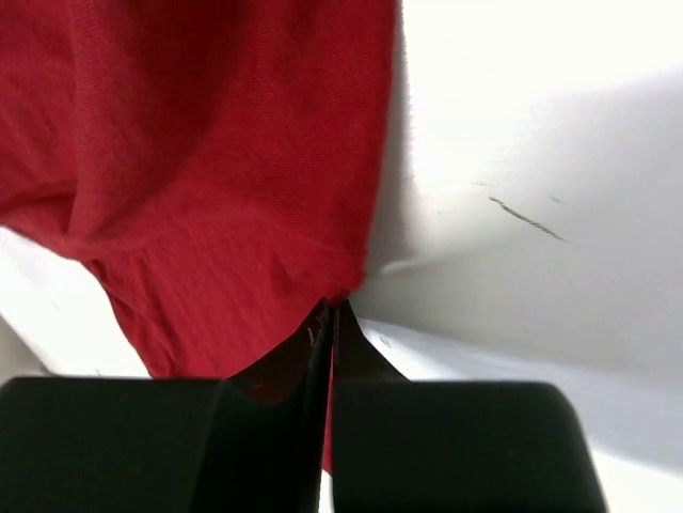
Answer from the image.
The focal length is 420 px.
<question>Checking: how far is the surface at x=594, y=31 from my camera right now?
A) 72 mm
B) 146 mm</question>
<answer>A</answer>
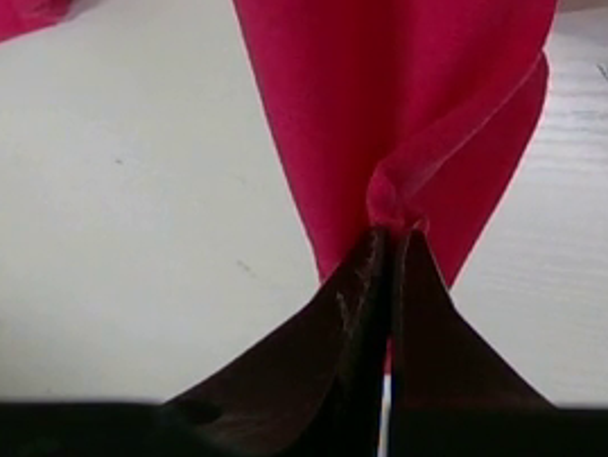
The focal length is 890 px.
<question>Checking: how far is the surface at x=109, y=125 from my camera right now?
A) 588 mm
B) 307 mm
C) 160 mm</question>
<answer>B</answer>
